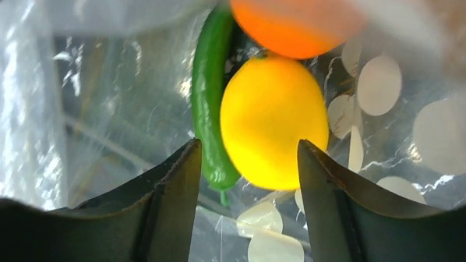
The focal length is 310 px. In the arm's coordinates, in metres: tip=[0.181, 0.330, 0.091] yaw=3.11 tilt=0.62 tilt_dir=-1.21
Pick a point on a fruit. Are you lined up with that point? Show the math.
Fruit: at (273, 108)
Where the gripper would land if lowered straight down: (260, 129)
Offset right in the picture: about 0.007 m
Offset up in the picture: about 0.011 m
Picture right, in the arm's axes = (cos(yaw), sin(yaw)) = (cos(3.11), sin(3.11)) = (-1.000, 0.032)
Picture up, in the arm's axes = (-sin(yaw), cos(yaw)) = (-0.032, -1.000)
Move = offset right * picture right + offset up * picture up = 0.007 * (-1.000, 0.032) + 0.011 * (-0.032, -1.000) = (-0.007, -0.011) m
New position = tip + move = (0.181, 0.330) + (-0.007, -0.011) = (0.174, 0.319) m
Distance to move = sqrt((-0.007)^2 + (-0.011)^2) = 0.013 m
Lined up (within 0.02 m)? 0.013 < 0.02, so yes
